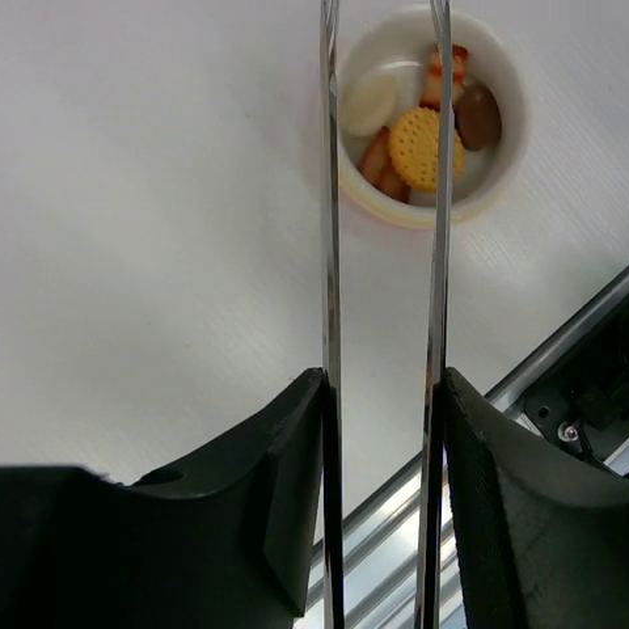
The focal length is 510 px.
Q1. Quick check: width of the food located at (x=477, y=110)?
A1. Close to 2.5 centimetres.

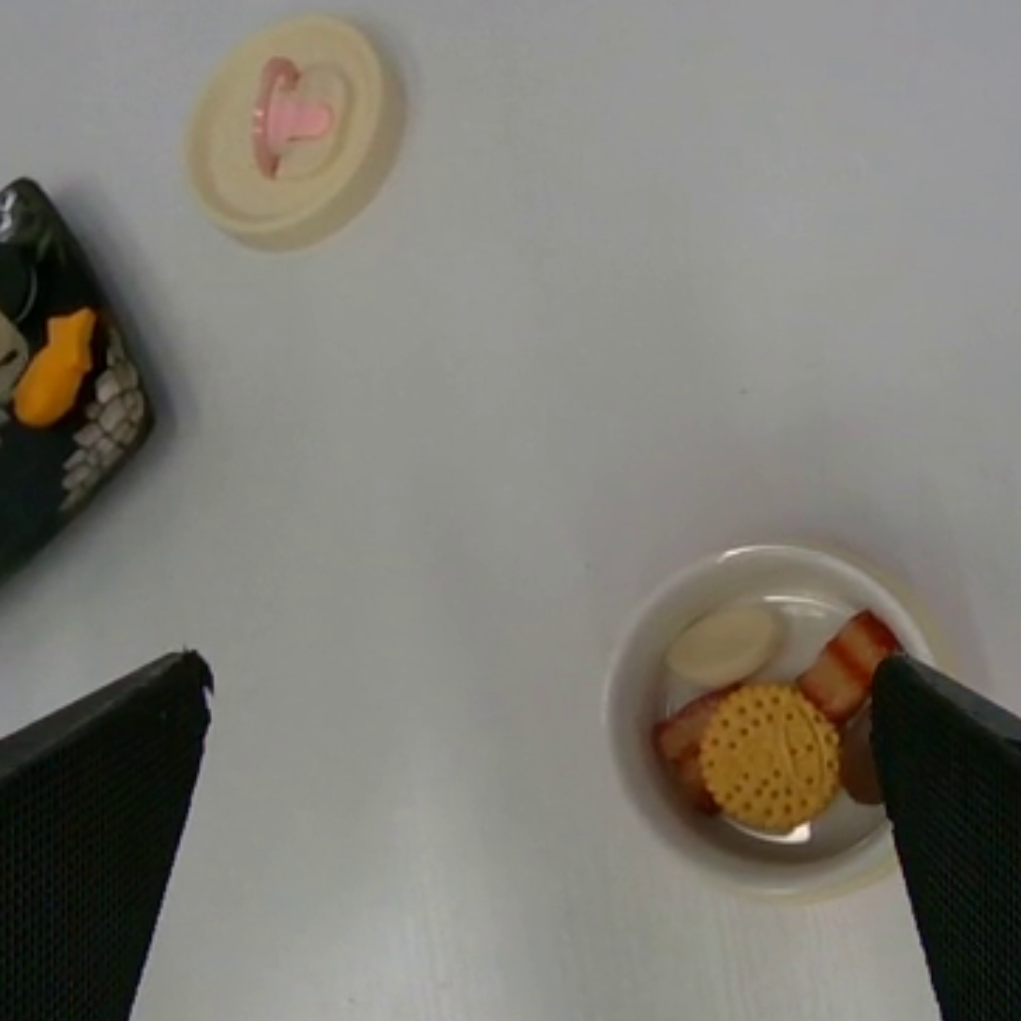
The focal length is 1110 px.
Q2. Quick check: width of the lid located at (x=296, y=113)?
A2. Close to 11.3 centimetres.

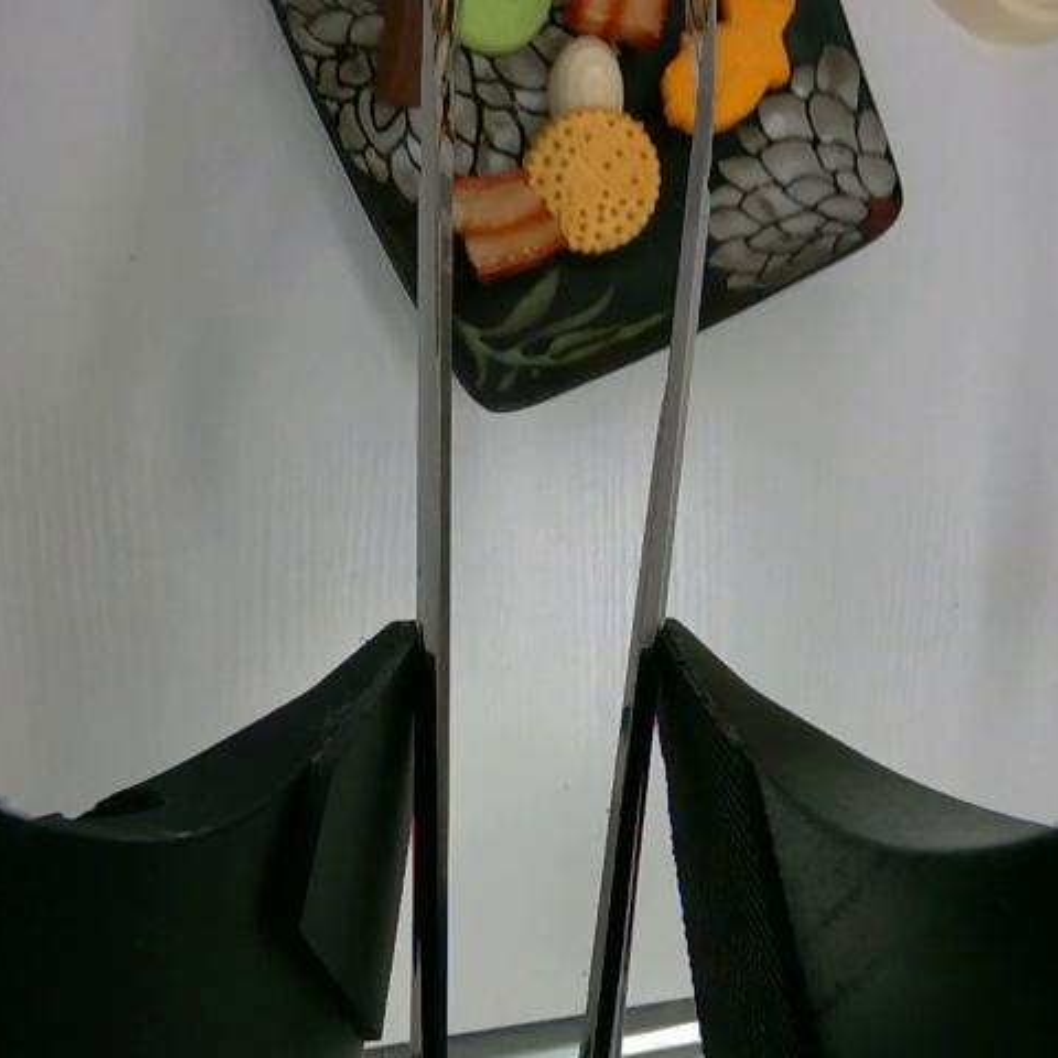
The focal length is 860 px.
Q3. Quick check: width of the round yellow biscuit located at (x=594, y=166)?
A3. Close to 4.2 centimetres.

